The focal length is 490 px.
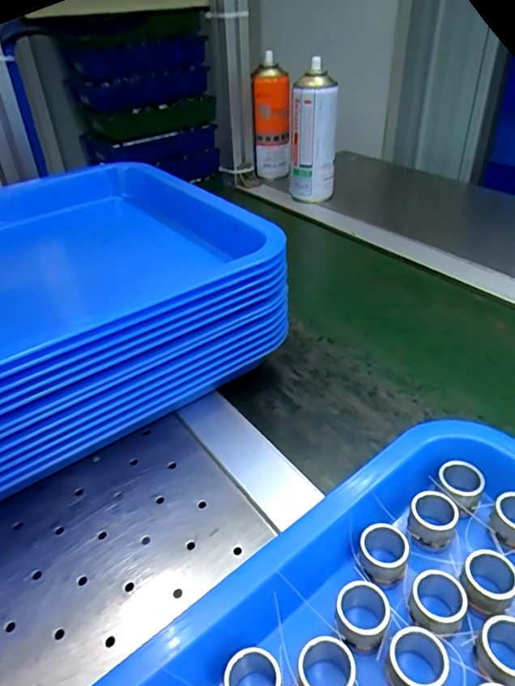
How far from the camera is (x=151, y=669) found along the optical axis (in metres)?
0.21

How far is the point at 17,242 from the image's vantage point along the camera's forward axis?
487 millimetres

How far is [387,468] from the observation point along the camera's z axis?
0.28 metres

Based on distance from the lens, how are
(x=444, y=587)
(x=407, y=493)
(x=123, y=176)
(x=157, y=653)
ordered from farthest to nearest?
(x=123, y=176) → (x=407, y=493) → (x=444, y=587) → (x=157, y=653)

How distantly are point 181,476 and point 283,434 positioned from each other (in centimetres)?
7.9

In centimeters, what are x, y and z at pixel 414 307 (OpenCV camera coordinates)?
(15.6, -3.6, 48.3)

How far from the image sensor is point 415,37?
5.488 ft

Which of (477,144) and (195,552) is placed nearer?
(195,552)

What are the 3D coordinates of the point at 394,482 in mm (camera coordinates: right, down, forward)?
(79, 81, 280)

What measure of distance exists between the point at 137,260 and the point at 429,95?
161.1cm

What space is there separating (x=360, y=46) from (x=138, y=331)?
5.215 feet

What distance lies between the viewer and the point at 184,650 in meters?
0.21

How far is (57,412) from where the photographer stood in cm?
28.6

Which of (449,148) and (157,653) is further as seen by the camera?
(449,148)

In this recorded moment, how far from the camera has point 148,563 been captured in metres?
0.28

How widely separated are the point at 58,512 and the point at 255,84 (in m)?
0.64

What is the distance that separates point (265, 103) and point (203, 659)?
0.72m

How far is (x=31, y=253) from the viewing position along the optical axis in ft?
1.66

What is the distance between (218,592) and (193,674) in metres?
0.03

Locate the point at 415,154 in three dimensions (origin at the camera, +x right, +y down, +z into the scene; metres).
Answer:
(0.586, -0.696, 1.798)

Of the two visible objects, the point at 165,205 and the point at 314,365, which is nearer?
the point at 314,365

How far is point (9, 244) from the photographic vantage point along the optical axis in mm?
485

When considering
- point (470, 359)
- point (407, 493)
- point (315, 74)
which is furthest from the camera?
point (315, 74)
